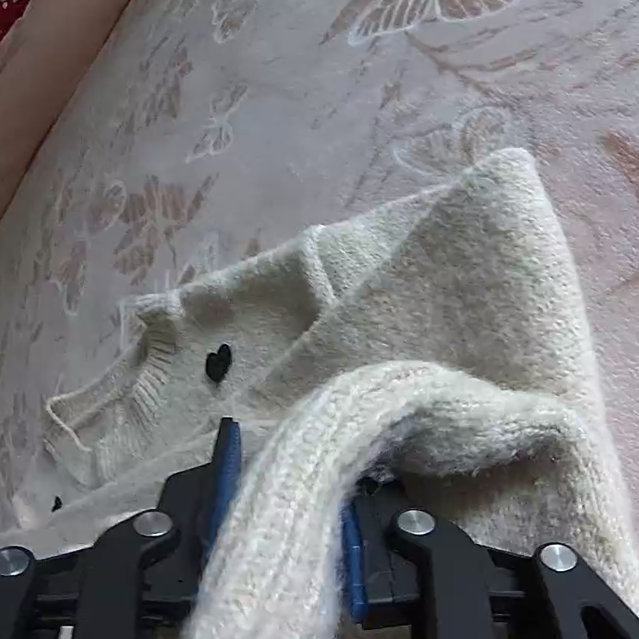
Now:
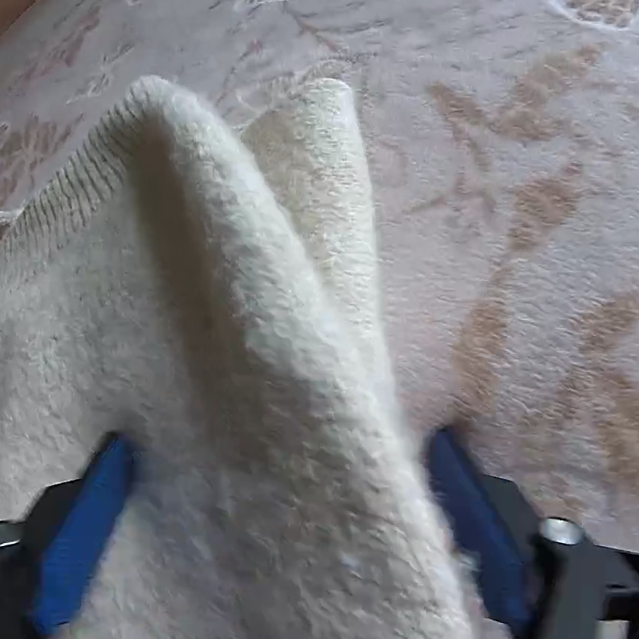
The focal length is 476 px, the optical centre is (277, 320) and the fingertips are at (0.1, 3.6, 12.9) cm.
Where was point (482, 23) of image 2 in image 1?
[630, 51]
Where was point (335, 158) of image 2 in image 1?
[546, 254]
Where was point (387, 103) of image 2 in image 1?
[562, 160]
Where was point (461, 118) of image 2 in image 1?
out of view
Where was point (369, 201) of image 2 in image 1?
[581, 296]
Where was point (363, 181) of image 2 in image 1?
[573, 275]
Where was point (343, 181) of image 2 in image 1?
[560, 283]
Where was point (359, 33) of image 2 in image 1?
[506, 70]
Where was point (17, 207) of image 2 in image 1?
[167, 286]
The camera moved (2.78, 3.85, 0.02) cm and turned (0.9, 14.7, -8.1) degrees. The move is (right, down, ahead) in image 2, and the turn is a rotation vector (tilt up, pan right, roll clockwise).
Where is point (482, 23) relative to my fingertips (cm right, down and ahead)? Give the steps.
In image 1: (630, 51)
Lens distortion: too large to triangulate
Depth ≈ 15.3 cm
Right of the camera ≈ 8.3 cm
Down from the camera ≈ -12.1 cm
From the fingertips = (right, down, depth) - fingertips = (8.3, -12.1, 15.3) - (0.1, 3.6, 12.9) = (8.2, -15.7, 2.4) cm
Between the fingers? no
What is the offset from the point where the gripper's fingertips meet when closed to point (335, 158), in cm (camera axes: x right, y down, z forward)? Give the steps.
In image 1: (546, 254)
Lens distortion: significant, but it mostly cancels in the depth
With the camera's turn undone = (546, 254) rotated by (-0.9, -14.7, 8.1) degrees = (408, 294)
Parallax in y = 294 - 158 = 136 px
Pixels from centre = 294 - 320 = -26 px
Depth = (focal length · move down - pixels from centre · move ahead) / parallax = (476 · 3.85 - (-26) · 0.02) / 136 = (1832.6 - (-0.52)) / 136 = 1833.12 / 136 = 13.5 cm
Right of the camera ≈ 1.7 cm
Down from the camera ≈ -4.8 cm
From the fingertips = (right, down, depth) - fingertips = (1.7, -4.8, 13.5) - (0.1, 3.6, 12.9) = (1.6, -8.4, 0.6) cm
Between the fingers? no
